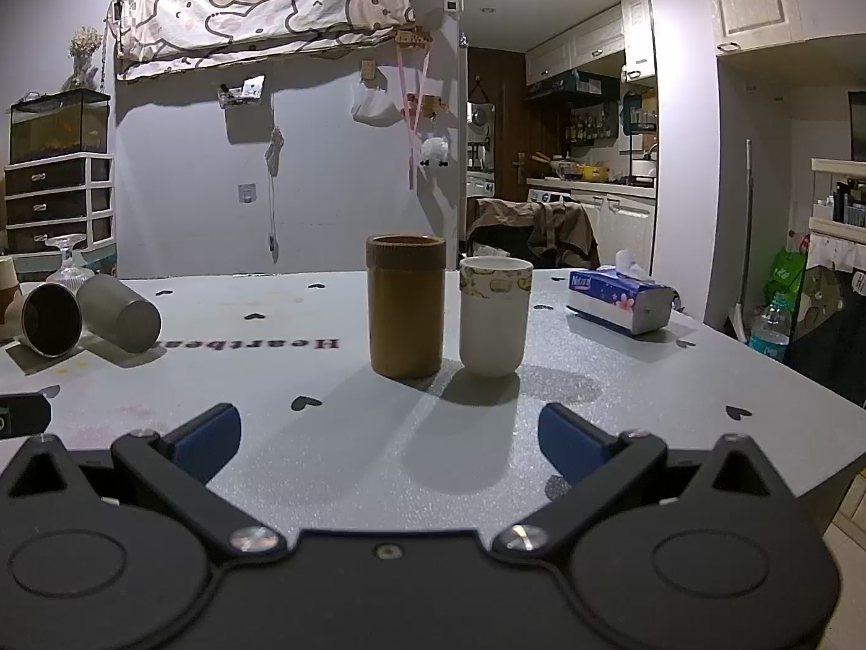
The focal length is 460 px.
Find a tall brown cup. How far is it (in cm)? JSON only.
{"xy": [405, 266], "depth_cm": 37.3}
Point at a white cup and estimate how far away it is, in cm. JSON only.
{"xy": [494, 285], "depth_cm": 36.4}
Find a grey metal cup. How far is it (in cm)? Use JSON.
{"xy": [116, 313], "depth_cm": 40.8}
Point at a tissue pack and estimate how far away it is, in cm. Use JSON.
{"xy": [636, 305], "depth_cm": 46.7}
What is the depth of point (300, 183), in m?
1.327
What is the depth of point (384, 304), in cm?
38.9
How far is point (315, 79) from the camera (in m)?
1.248
